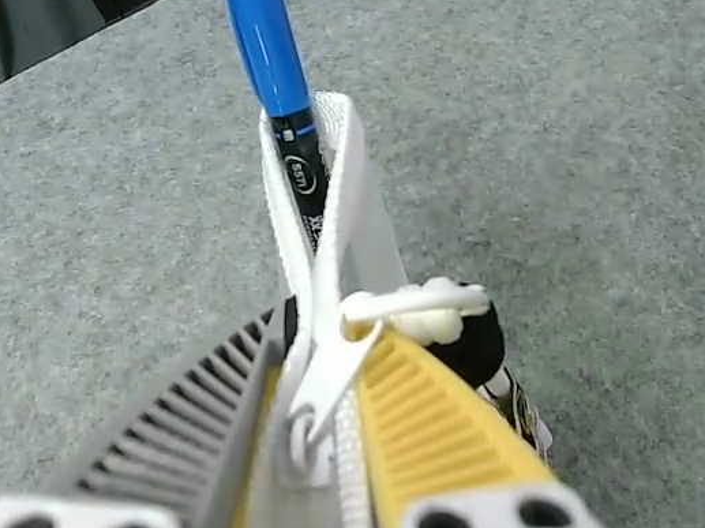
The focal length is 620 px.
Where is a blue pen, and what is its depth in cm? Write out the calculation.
Location: (255, 2)
Edge pixels: (258, 97), (305, 84)
Size in pixels = sqrt((305 - 258)^2 + (97 - 84)^2) = 49 px
Actual size ≈ 1.1 cm
Distance = focal length * actual size / size in pixels = 620 * 1.1 / 49 = 13.9 cm
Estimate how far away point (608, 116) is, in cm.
38.3
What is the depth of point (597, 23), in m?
0.420
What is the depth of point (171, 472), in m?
0.084
